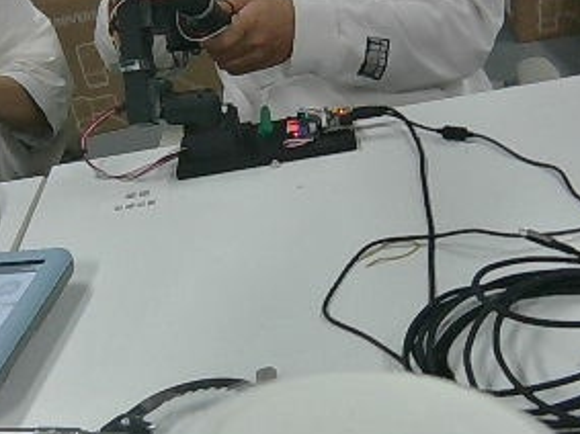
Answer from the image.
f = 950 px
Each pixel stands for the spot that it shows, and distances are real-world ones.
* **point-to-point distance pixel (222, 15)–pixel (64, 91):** 406 mm
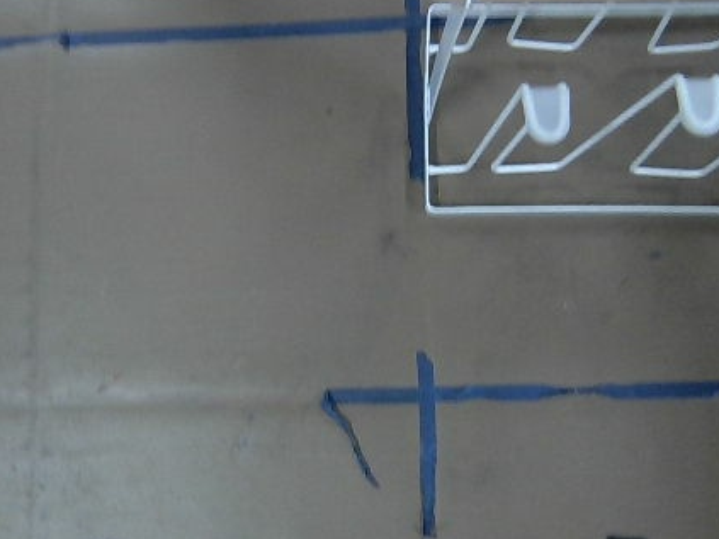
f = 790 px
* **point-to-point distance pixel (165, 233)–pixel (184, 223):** 14 mm
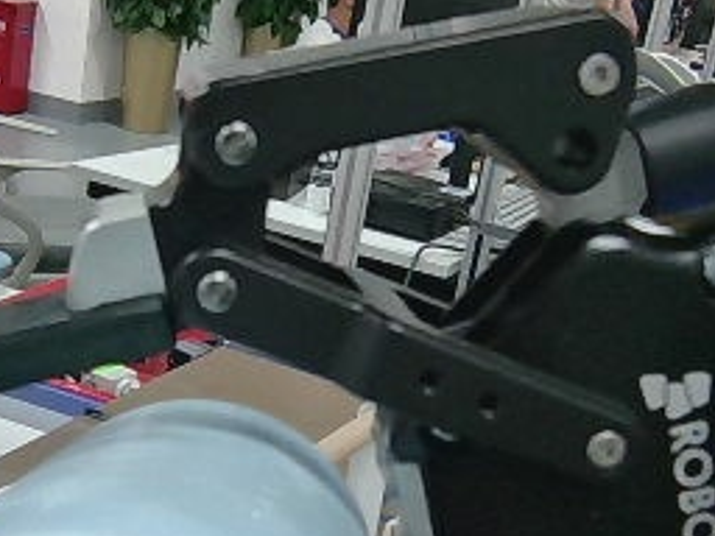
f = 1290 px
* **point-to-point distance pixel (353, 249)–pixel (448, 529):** 1136 mm
